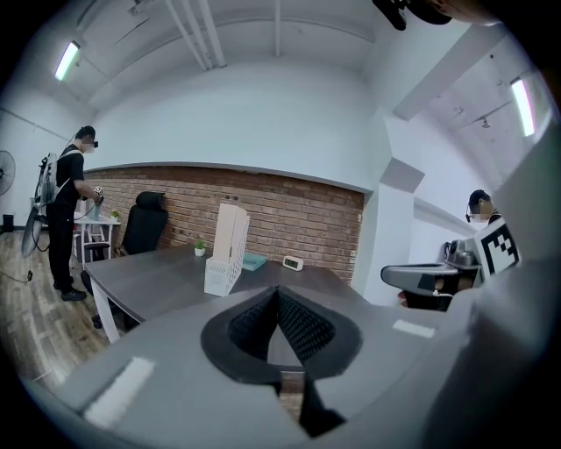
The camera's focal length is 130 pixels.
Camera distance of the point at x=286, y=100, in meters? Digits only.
0.918

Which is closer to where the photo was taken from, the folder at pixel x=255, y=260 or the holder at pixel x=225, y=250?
holder

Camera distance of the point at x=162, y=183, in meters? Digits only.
1.012

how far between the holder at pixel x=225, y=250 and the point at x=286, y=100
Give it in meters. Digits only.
1.299

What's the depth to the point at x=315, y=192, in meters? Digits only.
1.033

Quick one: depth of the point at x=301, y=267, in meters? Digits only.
0.867

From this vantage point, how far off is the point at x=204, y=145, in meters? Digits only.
0.894

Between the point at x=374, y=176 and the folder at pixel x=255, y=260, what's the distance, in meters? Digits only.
1.115

